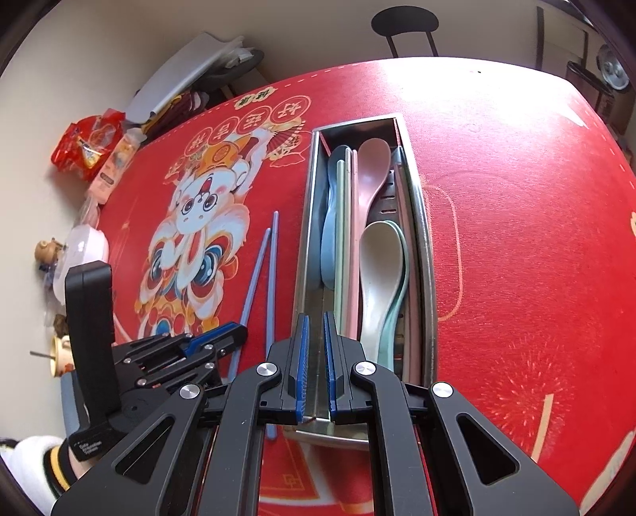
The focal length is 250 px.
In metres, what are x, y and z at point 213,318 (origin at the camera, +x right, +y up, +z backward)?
(-0.108, -0.059, -0.245)

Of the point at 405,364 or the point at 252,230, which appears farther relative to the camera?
the point at 252,230

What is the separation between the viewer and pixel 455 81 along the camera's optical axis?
253mm

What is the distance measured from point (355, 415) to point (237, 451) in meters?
0.038

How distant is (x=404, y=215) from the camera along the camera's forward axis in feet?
0.644

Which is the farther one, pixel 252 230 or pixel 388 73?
pixel 388 73

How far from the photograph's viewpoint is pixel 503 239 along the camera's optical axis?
0.168 metres

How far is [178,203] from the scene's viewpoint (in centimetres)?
36.1

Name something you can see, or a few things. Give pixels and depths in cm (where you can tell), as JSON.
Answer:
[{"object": "white lidded container", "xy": [85, 246]}, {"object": "blue spoon", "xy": [329, 237], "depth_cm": 20.5}, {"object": "pink spoon", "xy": [371, 174], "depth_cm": 22.1}, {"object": "dark chair", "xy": [405, 24]}, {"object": "tray", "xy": [427, 254], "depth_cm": 15.1}, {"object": "white spoon", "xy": [379, 270], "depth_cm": 18.1}]

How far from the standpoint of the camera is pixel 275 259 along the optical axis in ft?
0.790

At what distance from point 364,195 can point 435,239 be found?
7.5cm

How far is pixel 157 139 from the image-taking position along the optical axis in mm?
580

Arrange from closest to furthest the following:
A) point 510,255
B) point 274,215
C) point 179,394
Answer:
1. point 179,394
2. point 510,255
3. point 274,215

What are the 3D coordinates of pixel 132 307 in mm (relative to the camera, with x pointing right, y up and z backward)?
(-295, -71, -316)

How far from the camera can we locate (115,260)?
0.399m

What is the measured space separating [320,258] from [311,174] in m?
0.078

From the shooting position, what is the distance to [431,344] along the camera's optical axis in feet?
0.428

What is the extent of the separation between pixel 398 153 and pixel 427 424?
24.2 cm
